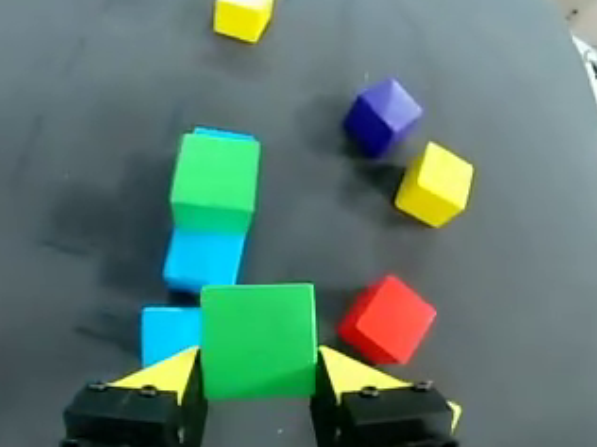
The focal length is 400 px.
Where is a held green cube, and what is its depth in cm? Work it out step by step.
Pixel: (261, 338)
Endpoints: (200, 344), (315, 339)
Size in pixels = √((315 - 200)² + (344 - 339)²) = 115 px
Actual size ≈ 3.0 cm
Distance = focal length × actual size / size in pixels = 400 × 3.0 / 115 = 10.4 cm
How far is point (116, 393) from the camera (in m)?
0.07
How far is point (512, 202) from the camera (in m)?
0.23
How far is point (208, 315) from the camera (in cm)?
10.1
